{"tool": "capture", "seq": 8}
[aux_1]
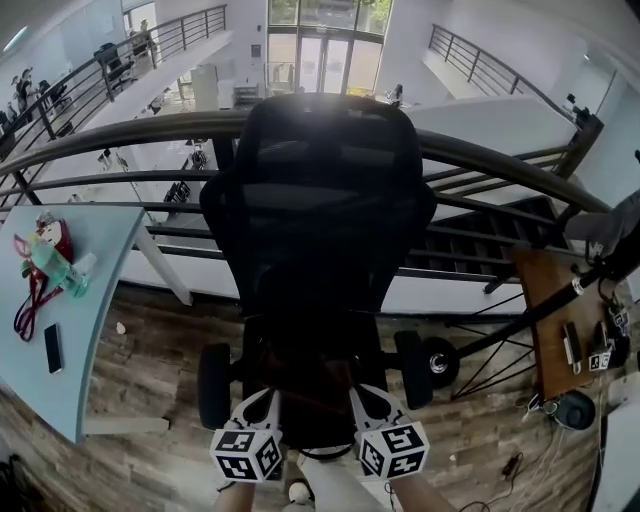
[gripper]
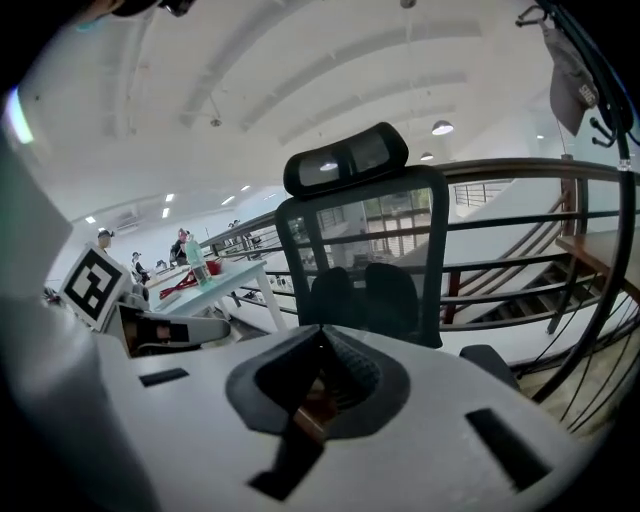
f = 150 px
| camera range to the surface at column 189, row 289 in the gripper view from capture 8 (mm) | 635 |
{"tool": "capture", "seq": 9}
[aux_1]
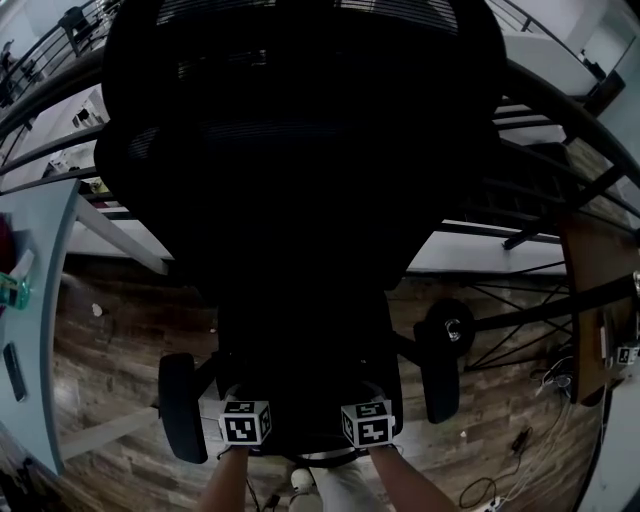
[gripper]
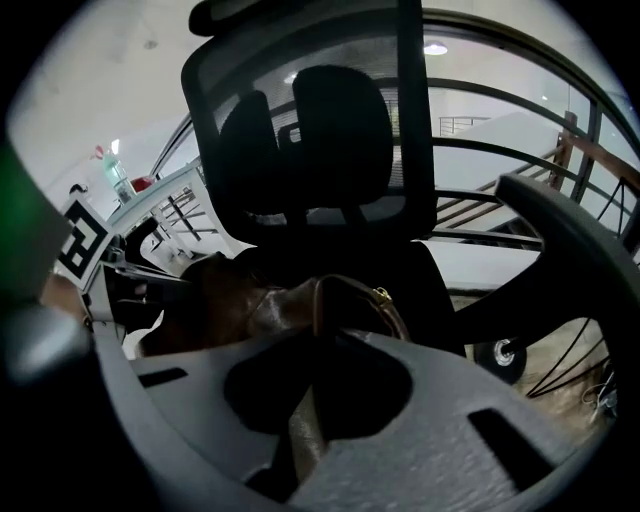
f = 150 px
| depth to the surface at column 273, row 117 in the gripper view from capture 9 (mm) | 193 |
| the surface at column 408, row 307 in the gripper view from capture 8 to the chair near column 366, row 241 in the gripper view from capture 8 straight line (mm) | 211 |
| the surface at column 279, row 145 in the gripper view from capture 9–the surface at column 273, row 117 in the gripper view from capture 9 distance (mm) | 50 |
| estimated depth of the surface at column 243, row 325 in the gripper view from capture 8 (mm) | 1452 |
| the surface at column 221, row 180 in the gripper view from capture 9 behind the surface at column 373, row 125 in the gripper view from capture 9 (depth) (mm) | 99 |
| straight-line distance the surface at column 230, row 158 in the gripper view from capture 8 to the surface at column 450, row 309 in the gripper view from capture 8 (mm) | 5301 |
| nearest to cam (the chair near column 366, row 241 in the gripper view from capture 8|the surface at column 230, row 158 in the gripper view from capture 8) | chair near column 366, row 241 in the gripper view from capture 8 |
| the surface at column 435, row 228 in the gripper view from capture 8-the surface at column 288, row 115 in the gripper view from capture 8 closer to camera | surface at column 435, row 228 in the gripper view from capture 8 |
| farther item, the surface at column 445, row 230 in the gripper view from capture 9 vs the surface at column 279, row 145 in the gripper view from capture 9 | surface at column 445, row 230 in the gripper view from capture 9 |
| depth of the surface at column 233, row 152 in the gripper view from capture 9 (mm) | 236 |
